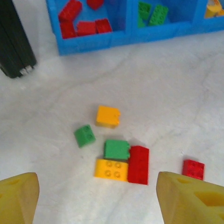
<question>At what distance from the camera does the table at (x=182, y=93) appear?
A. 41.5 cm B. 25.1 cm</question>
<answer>A</answer>
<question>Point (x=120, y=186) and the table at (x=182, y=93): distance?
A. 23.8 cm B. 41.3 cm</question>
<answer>A</answer>
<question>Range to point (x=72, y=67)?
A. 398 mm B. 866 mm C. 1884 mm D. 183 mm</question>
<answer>A</answer>
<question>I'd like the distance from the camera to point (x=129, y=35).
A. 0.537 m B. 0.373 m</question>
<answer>B</answer>
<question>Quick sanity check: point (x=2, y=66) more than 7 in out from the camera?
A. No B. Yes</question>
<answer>B</answer>
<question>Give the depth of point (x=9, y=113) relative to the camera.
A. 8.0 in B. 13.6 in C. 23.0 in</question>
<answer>B</answer>
